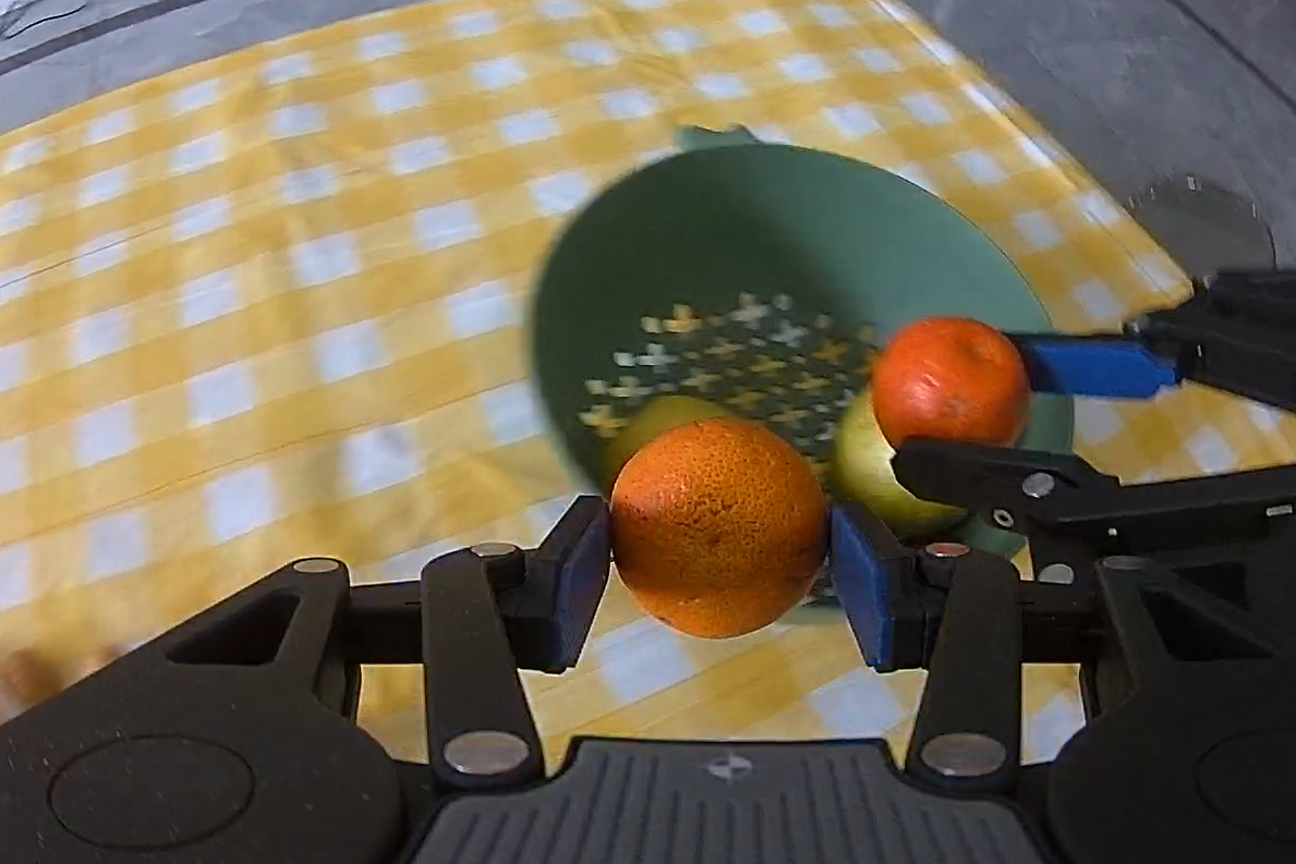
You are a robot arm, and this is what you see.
Check whether the width of the orange seen at 721,512 is under 8.7 centimetres. (Y/N)
=> Y
What's the depth to the orange seen at 721,512?
=> 13.7 centimetres
What is the distance between the camera and the yellow fruit seen at 865,478?
=> 28.8 centimetres
